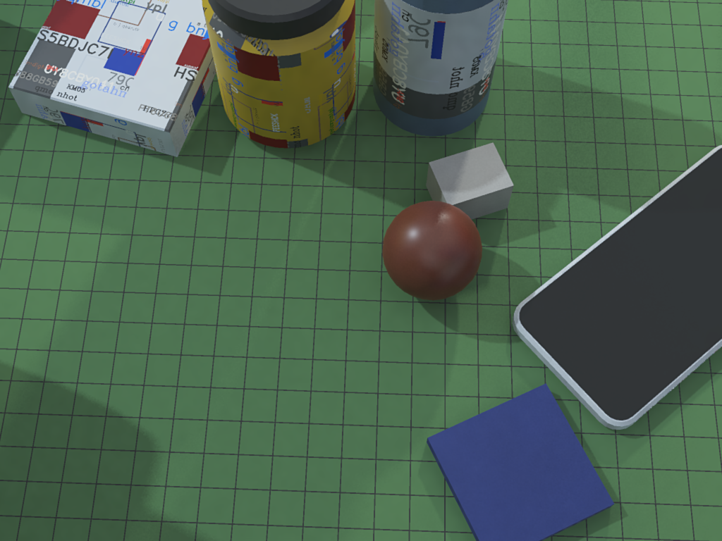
What distance separates the block at (471,181) from the camera, in mm? Number only.
458
From the camera's point of view, is the surface at (46,138) or the tile at (519,470) farther away?
surface at (46,138)
What distance separates the surface at (429,46) from the camera, in mm? Number only.
429
The block at (471,181) and the ball at (432,250): distance, in mm? Number only.
52
what depth is the ball at (432,250) at
Use mm. Number only.
422
how far is the surface at (89,528) from the tile at (519,470) in real life
Use mm. Number only.
176
I'm wondering how far the surface at (429,46) is from the surface at (641,251). Use mm. Number only.
132
